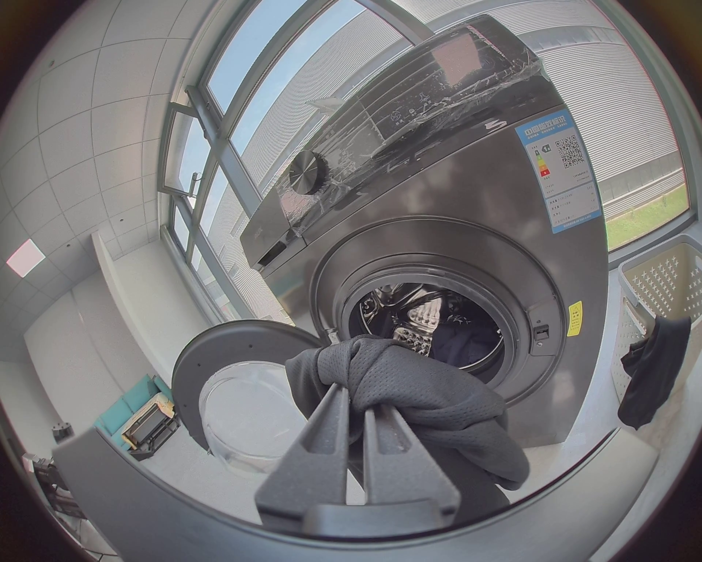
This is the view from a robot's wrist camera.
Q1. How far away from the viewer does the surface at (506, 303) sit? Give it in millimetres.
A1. 200 mm or so.

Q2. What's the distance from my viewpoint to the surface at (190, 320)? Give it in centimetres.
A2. Close to 282.6 cm.

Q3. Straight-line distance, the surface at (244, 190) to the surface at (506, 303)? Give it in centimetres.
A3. Looks like 164.8 cm.

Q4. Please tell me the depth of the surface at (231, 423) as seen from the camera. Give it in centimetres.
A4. Roughly 32.1 cm.

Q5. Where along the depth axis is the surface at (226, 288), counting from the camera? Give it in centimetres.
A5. Close to 231.1 cm.

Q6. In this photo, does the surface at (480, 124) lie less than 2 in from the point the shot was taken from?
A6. No.

